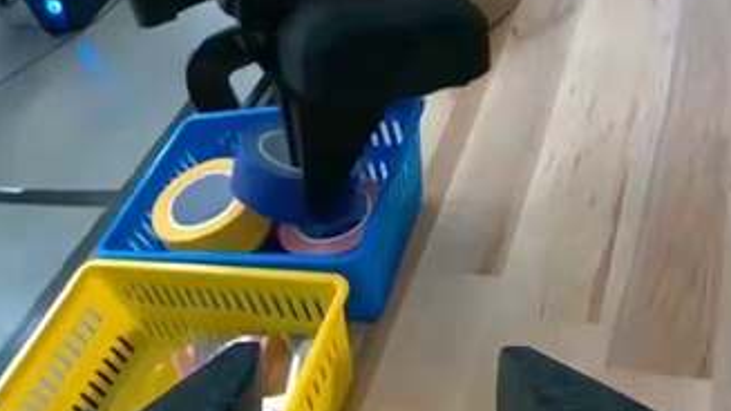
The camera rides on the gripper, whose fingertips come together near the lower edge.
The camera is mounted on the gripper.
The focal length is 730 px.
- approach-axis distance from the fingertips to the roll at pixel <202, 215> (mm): 262
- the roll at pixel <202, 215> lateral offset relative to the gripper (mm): 71 left
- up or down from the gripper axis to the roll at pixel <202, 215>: down
